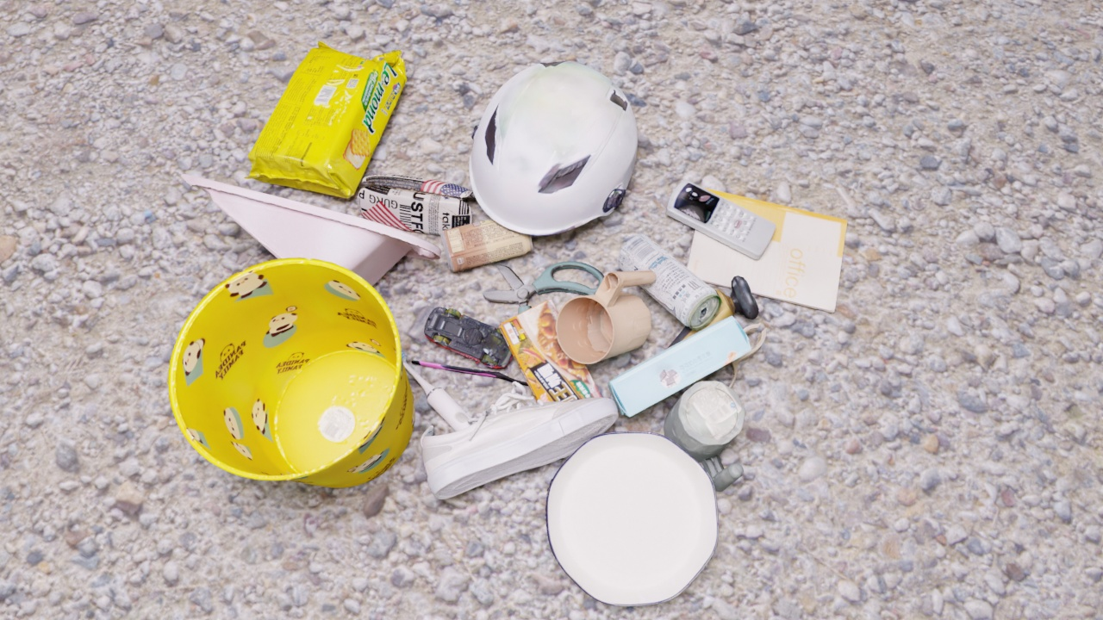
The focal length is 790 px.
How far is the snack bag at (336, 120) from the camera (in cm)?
111.5
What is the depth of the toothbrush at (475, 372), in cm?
103.5
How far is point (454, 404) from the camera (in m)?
0.998
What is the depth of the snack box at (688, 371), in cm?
97.4
